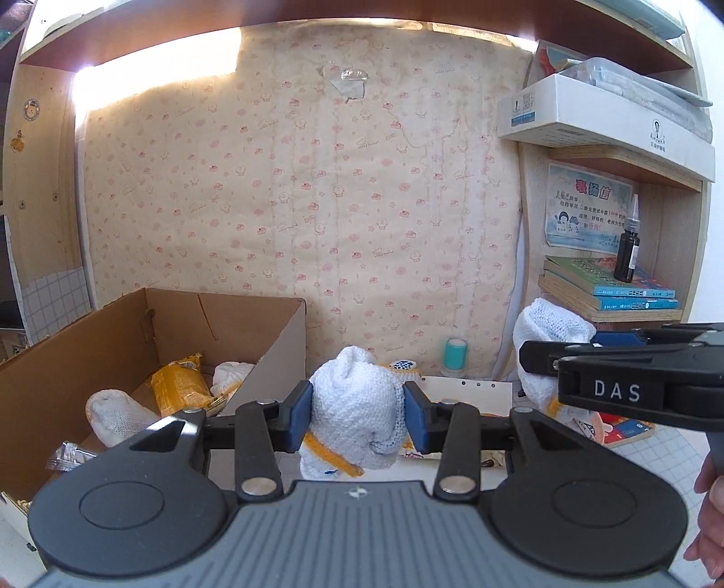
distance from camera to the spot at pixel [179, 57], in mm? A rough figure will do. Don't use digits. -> Two hundred eighty-two millimetres
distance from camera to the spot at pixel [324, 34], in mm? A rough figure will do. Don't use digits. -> Two hundred seventy-six millimetres
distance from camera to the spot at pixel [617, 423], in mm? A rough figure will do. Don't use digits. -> Two hundred ninety-two millimetres
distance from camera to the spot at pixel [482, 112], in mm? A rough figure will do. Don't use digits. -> Three hundred ten millimetres
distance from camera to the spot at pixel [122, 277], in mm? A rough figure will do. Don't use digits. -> Three hundred eighty-three millimetres
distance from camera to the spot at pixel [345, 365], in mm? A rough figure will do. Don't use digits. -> One hundred forty-four millimetres
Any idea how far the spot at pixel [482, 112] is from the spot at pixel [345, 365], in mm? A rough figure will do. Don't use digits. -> Three hundred twenty-four millimetres
